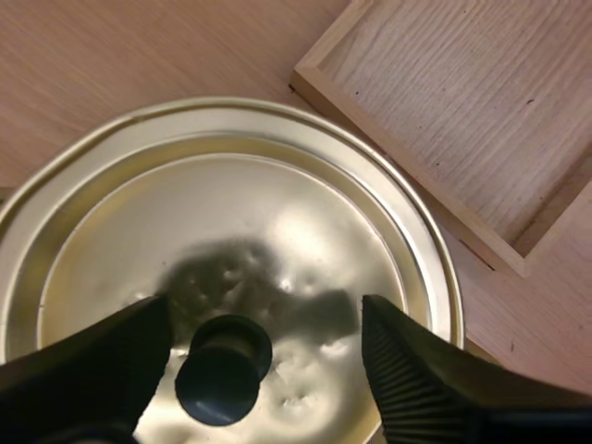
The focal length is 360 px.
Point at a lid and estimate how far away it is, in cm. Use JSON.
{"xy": [278, 213], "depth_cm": 12.7}
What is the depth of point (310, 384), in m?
0.130
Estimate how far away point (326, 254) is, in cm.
12.9
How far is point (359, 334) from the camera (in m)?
0.132
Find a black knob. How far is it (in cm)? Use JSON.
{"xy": [224, 369], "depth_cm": 9.8}
